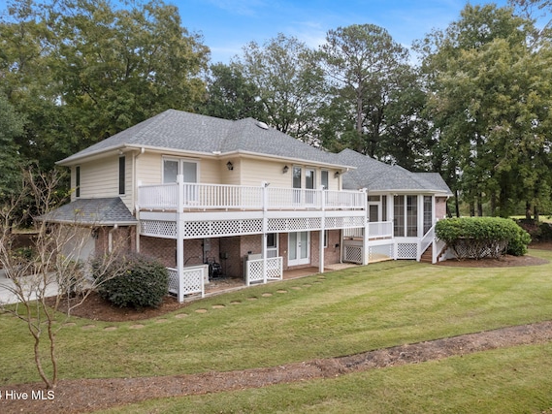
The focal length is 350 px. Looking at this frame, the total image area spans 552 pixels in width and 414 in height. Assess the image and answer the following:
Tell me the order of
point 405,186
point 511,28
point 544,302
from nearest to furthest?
point 544,302 → point 405,186 → point 511,28

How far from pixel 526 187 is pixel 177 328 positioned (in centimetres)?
2615

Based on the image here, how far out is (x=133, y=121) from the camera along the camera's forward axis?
72.4 ft

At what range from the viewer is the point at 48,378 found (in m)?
5.14

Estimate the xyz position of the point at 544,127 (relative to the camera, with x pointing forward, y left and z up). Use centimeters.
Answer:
(2262, -1752, 519)

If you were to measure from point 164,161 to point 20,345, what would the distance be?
7284 mm

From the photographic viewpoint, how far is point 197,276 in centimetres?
1038

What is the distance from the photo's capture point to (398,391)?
16.1ft

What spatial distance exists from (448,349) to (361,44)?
32837 millimetres

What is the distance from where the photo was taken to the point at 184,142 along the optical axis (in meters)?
13.0

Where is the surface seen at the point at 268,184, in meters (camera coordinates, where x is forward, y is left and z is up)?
(13.16, 0.30, 0.85)

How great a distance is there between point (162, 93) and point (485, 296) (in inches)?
832

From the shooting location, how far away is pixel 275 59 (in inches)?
1346

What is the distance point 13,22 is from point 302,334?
28048 millimetres

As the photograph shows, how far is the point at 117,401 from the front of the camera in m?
4.62

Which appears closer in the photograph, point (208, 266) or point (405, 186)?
point (208, 266)

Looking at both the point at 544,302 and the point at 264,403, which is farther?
the point at 544,302

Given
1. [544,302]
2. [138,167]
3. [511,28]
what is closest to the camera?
[544,302]

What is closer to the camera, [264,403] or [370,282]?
[264,403]

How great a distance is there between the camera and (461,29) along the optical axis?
2973 cm

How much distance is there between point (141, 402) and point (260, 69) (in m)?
33.1

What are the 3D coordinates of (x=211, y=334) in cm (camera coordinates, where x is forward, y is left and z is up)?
(722, 133, -266)

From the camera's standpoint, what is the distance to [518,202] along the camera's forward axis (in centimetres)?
2576
